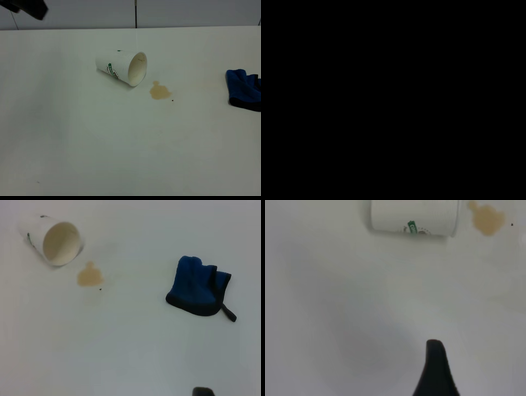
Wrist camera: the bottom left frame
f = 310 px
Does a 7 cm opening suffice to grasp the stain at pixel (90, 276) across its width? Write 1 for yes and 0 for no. 1
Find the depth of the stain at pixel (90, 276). 62.0 cm
